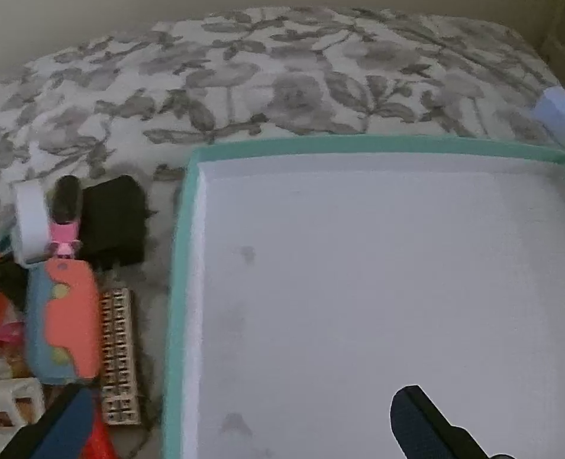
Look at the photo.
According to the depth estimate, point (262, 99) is twenty-eight centimetres from the camera.
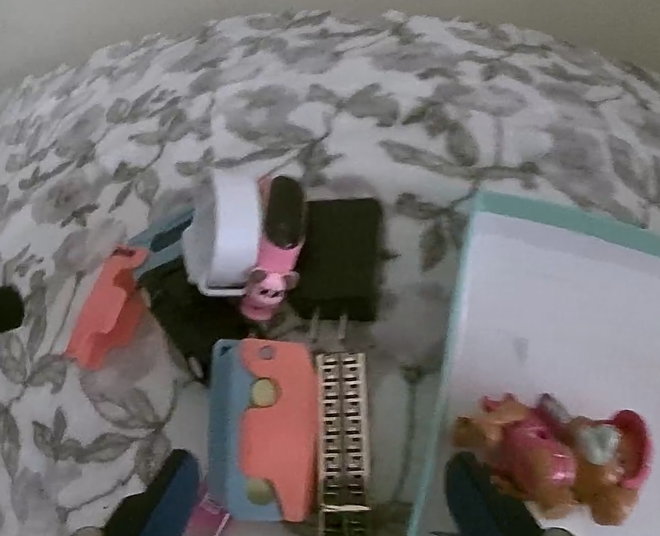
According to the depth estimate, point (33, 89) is forty-six centimetres from the camera.
